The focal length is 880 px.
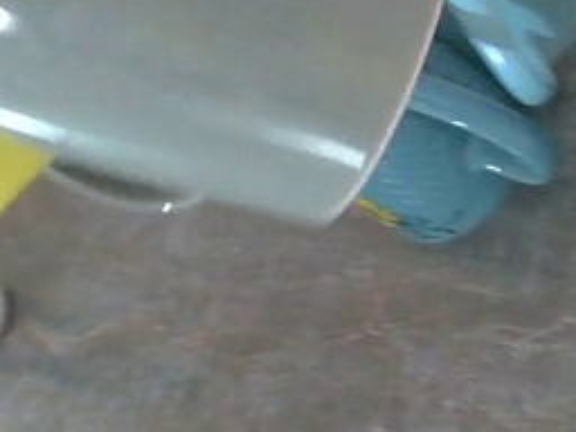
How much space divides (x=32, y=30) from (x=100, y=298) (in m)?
0.49

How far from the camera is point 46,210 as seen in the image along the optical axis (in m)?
0.71

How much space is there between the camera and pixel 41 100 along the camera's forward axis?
13.6 cm

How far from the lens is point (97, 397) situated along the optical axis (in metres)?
0.56

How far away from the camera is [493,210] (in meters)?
0.39

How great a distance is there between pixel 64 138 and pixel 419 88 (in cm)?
21.8

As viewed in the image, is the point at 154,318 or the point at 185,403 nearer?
the point at 185,403

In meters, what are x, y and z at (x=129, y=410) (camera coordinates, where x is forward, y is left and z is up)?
(0.525, 0.094, -0.116)

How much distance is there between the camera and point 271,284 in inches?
18.97

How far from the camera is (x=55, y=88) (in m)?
0.13

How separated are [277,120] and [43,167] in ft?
0.24

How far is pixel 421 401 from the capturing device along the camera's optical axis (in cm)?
37.6

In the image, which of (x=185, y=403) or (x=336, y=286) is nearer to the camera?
(x=336, y=286)

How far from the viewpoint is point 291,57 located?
128mm

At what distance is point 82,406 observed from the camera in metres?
0.56

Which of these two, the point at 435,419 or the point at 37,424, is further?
the point at 37,424

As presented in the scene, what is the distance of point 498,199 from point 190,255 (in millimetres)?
220

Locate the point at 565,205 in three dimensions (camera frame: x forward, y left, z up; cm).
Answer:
(36.8, -11.8, 0.5)

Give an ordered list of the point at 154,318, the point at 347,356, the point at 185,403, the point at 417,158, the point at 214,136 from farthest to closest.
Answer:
the point at 154,318 > the point at 185,403 > the point at 347,356 > the point at 417,158 > the point at 214,136

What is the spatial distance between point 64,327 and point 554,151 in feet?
1.27

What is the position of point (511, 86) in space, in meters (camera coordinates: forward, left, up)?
(0.371, -0.094, 0.054)

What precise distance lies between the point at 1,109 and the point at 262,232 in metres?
0.37

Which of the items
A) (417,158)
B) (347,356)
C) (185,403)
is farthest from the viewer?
(185,403)
